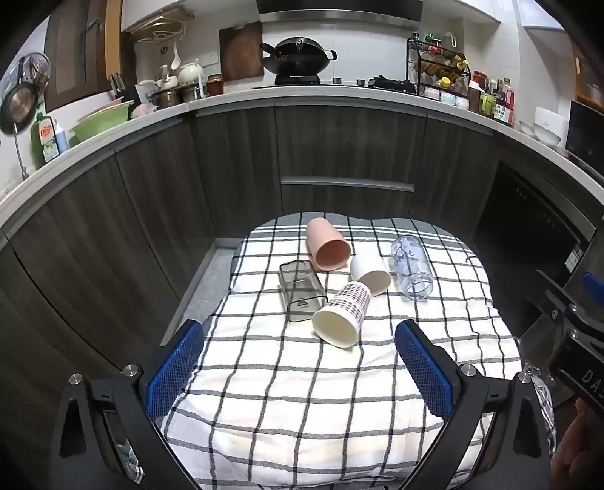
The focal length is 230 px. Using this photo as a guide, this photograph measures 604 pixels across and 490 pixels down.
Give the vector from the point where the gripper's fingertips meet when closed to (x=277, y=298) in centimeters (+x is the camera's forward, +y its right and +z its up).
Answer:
(27.8, -3.9, -4.2)

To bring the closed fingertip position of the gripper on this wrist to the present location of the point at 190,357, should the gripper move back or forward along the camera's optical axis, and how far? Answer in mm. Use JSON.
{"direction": "back", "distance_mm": 44}

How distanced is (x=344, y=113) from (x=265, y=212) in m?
0.578

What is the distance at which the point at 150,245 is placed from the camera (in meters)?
0.679

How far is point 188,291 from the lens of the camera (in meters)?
0.954

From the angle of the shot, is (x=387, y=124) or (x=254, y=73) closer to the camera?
(x=387, y=124)

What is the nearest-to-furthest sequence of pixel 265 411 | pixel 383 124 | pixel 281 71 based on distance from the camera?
pixel 265 411
pixel 383 124
pixel 281 71

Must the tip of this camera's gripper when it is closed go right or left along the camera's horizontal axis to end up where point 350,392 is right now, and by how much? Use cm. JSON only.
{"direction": "right", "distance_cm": 7.0}

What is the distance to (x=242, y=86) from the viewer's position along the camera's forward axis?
110.7 cm

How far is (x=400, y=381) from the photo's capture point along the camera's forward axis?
10.94 inches

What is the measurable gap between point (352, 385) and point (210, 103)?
994 millimetres

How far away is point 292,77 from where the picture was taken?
82.4cm

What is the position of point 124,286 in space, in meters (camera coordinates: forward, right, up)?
(0.554, -0.530, -0.093)

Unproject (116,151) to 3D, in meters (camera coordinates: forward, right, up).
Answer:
(0.454, -0.521, 0.296)

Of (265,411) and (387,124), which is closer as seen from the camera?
(265,411)

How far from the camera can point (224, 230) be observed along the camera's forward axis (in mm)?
1179

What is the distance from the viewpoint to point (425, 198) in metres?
0.918

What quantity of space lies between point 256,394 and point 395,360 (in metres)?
0.209

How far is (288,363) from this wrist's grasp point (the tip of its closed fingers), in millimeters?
221

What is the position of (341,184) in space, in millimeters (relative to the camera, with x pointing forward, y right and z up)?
(937, 178, 299)

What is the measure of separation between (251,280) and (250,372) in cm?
18.9

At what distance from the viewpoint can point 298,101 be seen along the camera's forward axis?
724mm

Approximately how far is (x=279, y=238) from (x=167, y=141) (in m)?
0.605

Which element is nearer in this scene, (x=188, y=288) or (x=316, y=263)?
(x=316, y=263)

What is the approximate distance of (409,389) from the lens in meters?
0.266

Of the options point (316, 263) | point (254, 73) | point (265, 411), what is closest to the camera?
point (265, 411)

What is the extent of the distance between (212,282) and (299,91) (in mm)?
924
